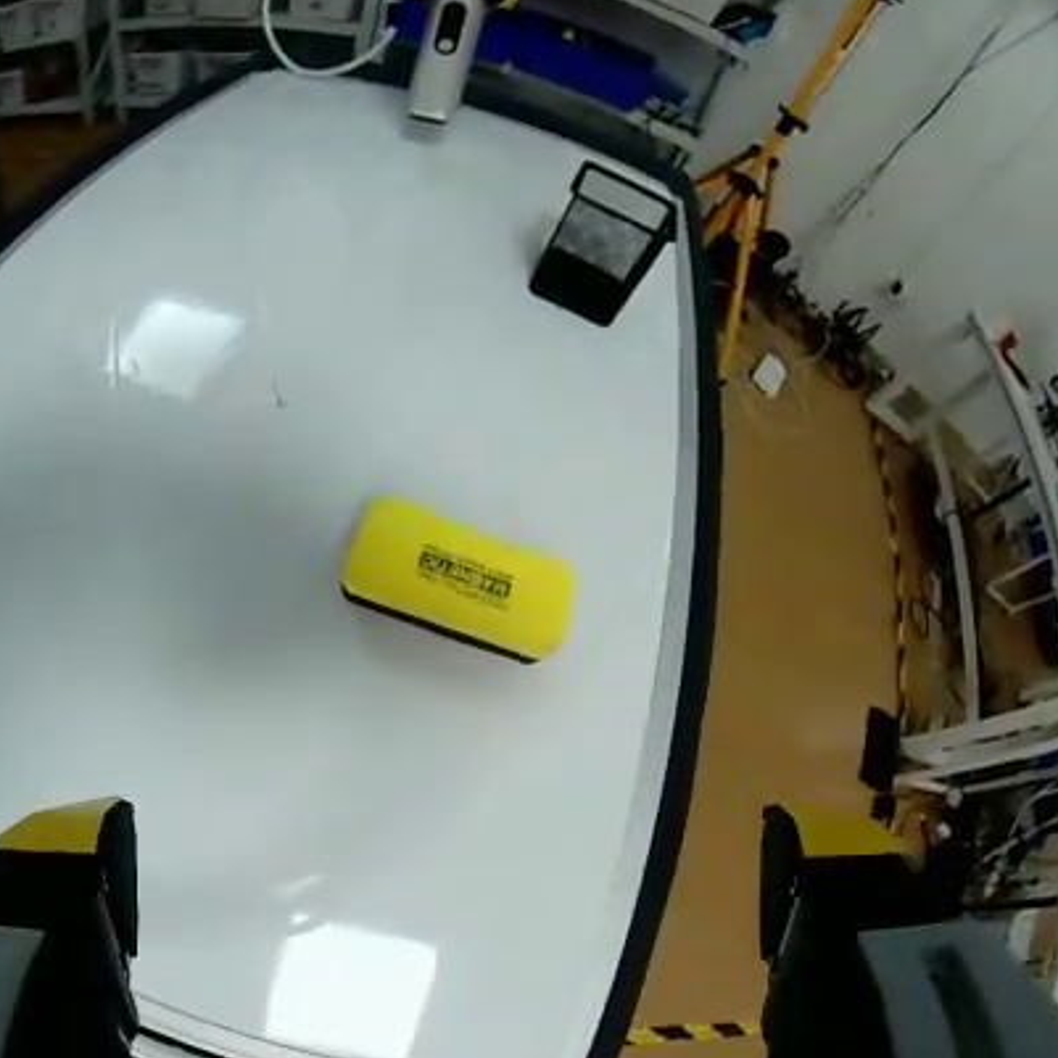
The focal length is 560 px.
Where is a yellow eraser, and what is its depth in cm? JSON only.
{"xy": [426, 571], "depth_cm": 25.7}
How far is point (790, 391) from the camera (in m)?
1.71
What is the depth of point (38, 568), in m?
0.23
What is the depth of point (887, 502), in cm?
166.7
